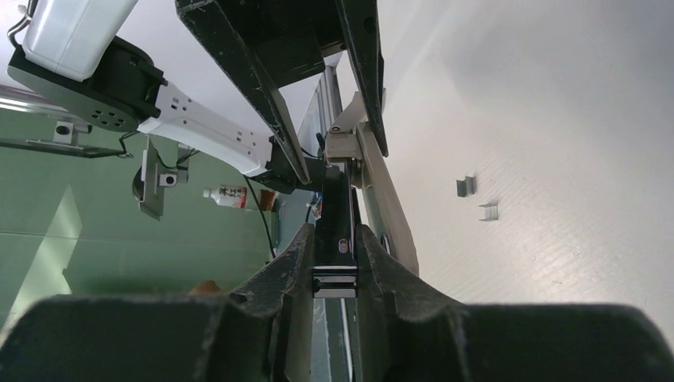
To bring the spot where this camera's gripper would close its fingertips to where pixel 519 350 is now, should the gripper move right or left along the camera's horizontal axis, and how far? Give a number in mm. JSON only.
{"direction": "right", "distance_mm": 18}

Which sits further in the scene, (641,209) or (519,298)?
(519,298)

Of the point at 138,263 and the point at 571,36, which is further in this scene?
the point at 138,263

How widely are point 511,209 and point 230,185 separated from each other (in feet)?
3.321

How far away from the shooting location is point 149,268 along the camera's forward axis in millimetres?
1708

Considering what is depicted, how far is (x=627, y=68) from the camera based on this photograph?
20.3 centimetres

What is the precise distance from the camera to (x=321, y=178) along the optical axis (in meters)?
0.632

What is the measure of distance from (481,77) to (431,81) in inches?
3.21

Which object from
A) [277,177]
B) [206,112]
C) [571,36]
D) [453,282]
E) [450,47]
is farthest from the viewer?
[277,177]

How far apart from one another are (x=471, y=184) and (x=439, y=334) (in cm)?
30.0

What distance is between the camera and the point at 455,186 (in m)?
0.333

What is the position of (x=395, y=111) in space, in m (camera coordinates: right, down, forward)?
(0.075, -0.108, 0.466)

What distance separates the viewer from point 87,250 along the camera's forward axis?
63.81 inches

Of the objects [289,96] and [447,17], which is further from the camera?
[289,96]

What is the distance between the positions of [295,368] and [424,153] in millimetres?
350

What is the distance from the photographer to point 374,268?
0.309ft

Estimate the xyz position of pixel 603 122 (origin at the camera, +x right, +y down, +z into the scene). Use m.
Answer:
(0.165, -0.043, 0.212)

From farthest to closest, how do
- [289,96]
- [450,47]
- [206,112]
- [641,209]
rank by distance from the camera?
[289,96] → [206,112] → [450,47] → [641,209]

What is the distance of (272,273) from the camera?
0.298ft

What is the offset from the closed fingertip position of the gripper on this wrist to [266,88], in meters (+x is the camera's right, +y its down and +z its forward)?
(-0.041, -0.076, 0.048)

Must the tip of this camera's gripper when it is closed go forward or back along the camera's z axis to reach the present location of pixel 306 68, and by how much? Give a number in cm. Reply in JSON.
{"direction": "forward", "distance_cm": 9.2}

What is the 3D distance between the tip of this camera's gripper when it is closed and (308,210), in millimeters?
614

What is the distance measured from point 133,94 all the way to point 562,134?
43.4 cm

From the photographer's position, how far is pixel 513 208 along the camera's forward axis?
0.265m

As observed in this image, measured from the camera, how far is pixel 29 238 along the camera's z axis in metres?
1.539

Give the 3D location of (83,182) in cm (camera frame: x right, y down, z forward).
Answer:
(-119.2, -4.1, 157.3)

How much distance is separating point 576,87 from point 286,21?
0.198 meters
